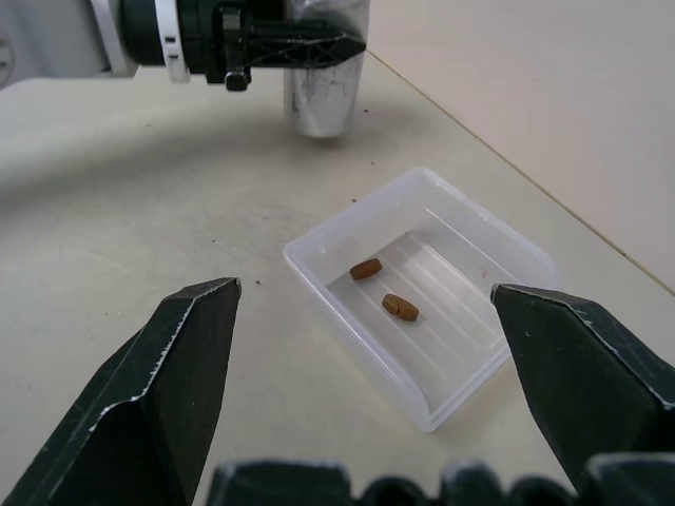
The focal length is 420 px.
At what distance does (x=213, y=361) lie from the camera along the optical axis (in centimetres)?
8.5

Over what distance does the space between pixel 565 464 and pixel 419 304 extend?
0.564ft

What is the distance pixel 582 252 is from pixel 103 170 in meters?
0.34

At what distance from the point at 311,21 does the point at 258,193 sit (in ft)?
0.39

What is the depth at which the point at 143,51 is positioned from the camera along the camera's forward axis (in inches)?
9.04

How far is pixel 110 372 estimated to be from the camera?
63 mm

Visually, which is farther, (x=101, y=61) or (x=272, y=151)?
(x=272, y=151)

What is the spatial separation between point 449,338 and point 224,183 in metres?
0.19

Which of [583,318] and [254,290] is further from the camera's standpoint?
[254,290]

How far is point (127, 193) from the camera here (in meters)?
0.29

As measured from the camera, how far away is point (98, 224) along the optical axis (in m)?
0.28

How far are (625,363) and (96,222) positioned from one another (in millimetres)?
296

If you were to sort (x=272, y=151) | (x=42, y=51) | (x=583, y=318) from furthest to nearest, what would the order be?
(x=272, y=151) > (x=42, y=51) > (x=583, y=318)

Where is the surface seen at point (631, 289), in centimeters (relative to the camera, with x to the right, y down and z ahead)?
(19.0, 2.5, 26.0)

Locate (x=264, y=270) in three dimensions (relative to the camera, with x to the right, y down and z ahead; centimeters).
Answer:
(-4.2, 1.2, 26.2)

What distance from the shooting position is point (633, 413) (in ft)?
0.20

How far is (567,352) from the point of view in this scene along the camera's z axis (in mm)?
75

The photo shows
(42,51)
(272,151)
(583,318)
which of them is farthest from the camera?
(272,151)

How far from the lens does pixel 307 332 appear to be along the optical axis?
0.787ft

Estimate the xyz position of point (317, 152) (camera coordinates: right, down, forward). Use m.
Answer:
(-0.010, -0.077, 0.327)

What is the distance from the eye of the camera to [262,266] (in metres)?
0.26

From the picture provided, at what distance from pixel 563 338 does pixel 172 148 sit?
12.31 inches
